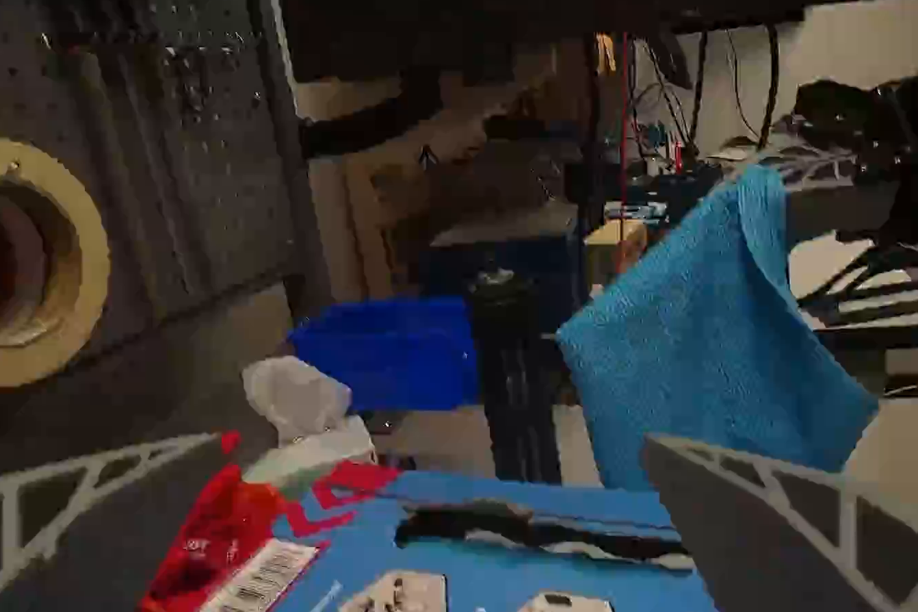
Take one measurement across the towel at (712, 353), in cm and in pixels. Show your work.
Real span ~ 9.9 cm
Endpoints: (583, 409), (801, 315)
Apparent span = sqrt((801 - 583)**2 + (409 - 315)**2) = 237 px
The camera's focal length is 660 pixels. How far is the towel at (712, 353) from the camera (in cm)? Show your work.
Distance = focal length * real span / apparent span = 660 * 9.9 / 237 = 27.6 cm
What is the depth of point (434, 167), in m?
1.207
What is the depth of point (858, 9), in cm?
189.6
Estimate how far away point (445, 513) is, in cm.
26.8
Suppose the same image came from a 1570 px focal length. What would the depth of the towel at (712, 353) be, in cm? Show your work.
Distance = focal length * real span / apparent span = 1570 * 9.9 / 237 = 65.6 cm
